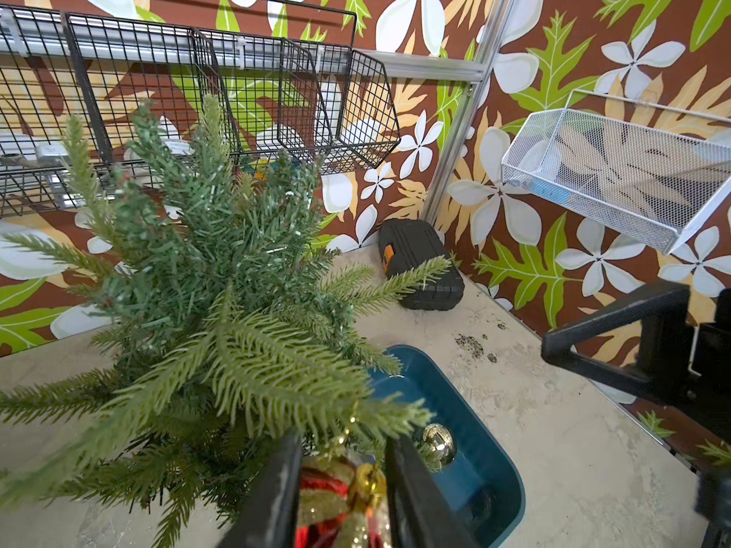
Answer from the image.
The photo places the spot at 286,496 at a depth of 69 mm.
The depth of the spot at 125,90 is 344 mm.
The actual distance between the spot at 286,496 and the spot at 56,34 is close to 427 mm.
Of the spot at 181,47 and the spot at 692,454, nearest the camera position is the spot at 181,47.
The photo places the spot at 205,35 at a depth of 338 mm.
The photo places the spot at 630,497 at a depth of 481 mm.
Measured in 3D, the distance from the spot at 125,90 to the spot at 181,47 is 86 mm.
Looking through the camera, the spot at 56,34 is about 267 mm away.
